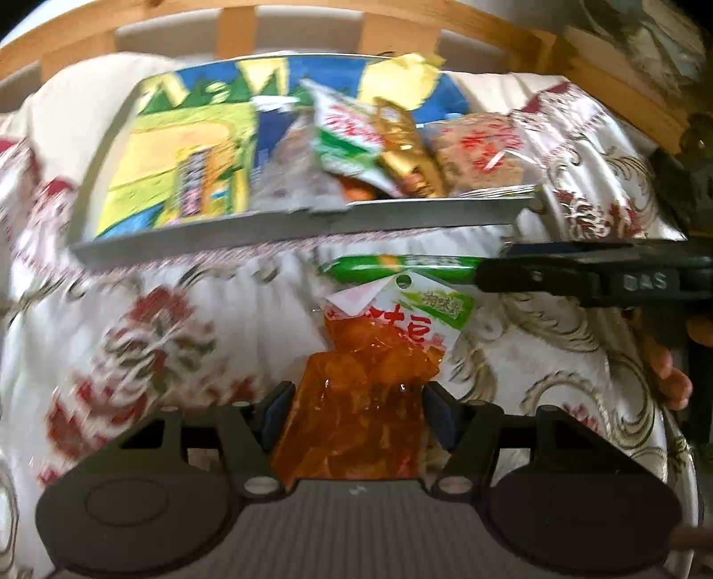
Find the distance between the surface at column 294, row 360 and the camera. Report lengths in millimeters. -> Estimated at 172 mm.
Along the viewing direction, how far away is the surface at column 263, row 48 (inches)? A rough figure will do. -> Depth: 13 in.
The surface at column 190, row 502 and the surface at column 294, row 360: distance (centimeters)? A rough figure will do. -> approx 12 cm
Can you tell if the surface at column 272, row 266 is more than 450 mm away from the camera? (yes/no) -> no
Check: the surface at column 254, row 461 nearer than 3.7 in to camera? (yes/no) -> yes
